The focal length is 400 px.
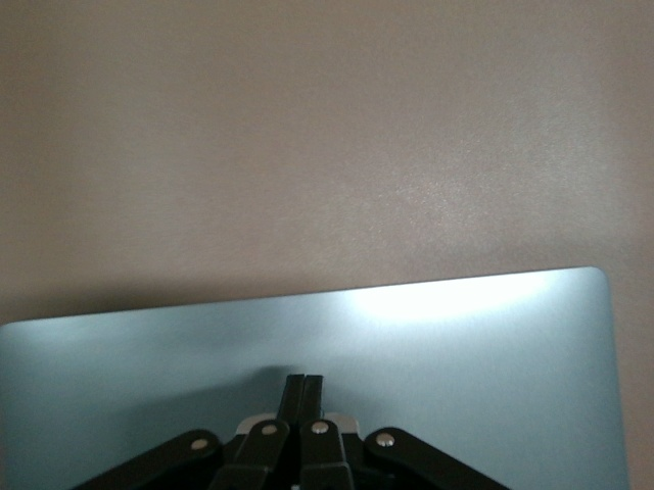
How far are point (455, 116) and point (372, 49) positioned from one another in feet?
0.184

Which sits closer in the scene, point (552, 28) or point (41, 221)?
point (41, 221)

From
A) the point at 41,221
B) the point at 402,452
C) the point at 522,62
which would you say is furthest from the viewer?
the point at 522,62

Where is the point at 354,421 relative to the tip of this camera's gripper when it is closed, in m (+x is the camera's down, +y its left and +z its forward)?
(0.014, -0.021, 0.011)

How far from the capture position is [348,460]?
10.5 centimetres

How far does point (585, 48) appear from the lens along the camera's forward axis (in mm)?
217

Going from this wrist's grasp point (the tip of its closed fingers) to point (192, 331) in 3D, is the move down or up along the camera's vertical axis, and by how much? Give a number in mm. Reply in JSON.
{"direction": "up", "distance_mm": 23}

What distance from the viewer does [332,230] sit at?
0.202 m

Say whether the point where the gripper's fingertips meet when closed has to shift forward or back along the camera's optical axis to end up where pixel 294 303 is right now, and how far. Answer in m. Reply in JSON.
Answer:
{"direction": "forward", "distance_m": 0.032}

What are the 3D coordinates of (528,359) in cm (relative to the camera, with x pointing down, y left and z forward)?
(5.7, -10.3, 20.4)

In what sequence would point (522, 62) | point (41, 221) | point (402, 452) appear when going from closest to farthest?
point (402, 452)
point (41, 221)
point (522, 62)

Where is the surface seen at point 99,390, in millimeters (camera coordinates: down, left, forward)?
(67, 109, 185)

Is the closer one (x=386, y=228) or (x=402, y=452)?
(x=402, y=452)

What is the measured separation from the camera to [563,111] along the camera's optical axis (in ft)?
0.704

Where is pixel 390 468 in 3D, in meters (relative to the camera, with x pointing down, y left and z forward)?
(0.056, -0.016, 0.101)

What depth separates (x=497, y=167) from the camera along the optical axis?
210 mm

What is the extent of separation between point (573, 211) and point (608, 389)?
0.314 feet

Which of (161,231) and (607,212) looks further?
(607,212)

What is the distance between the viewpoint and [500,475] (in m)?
0.199

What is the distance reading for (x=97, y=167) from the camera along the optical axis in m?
0.193

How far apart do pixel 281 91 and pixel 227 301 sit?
11.0 cm

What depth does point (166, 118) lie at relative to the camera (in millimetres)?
197

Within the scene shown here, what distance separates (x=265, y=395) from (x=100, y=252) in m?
0.106

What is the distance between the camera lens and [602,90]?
0.217 metres

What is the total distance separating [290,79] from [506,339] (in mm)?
174

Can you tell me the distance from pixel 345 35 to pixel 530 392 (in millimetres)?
209

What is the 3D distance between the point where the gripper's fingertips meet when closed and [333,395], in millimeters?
34
